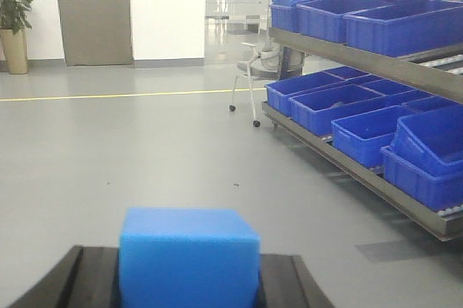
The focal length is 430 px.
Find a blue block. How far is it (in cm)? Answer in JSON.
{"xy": [189, 260], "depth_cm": 9.8}
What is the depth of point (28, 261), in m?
1.77
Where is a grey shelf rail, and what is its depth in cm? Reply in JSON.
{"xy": [446, 227], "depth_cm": 165.4}
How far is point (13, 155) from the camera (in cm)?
275.1
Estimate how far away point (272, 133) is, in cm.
303.0
